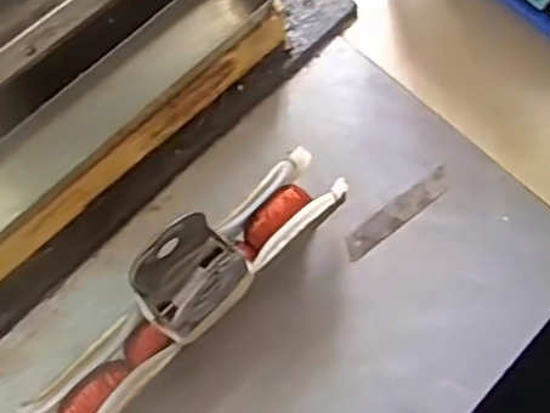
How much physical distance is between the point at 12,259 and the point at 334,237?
0.223 meters

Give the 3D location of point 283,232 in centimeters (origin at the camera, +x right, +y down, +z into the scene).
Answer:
(0.5, 1.6, 44.1)

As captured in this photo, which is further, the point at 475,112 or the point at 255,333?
the point at 475,112

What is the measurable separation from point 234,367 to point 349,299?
0.090 metres

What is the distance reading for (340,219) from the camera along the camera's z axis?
0.510 meters

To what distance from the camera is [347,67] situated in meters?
0.546

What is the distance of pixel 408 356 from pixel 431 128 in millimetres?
171

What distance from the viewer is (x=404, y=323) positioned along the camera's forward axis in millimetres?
484

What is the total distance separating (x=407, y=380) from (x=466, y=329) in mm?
55

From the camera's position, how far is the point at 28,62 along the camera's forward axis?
0.451 m

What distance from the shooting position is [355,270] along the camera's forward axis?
1.619 feet

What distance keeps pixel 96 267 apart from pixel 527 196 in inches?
12.50

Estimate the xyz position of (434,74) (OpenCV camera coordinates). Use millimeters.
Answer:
(129, -108, 554)

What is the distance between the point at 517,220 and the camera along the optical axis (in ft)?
1.670

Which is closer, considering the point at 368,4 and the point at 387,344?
the point at 387,344

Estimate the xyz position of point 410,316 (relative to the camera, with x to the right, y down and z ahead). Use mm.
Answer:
(94, 75, 486)

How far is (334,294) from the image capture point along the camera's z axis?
48.7cm

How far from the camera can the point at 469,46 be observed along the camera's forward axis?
555mm

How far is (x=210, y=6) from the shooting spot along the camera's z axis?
48.7cm

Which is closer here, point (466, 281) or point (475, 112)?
point (466, 281)

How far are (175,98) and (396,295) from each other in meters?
0.206
